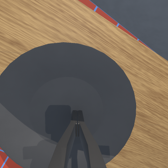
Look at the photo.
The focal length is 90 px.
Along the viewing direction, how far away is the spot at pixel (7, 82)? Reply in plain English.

Measured from the camera, the spot at pixel (7, 82) is 11.2cm away.

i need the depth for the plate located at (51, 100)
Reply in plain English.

Relative to the camera, the plate located at (51, 100) sits at a depth of 13.9cm.

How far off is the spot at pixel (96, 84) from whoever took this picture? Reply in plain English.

From the lens, the spot at pixel (96, 84) is about 14.4cm away.

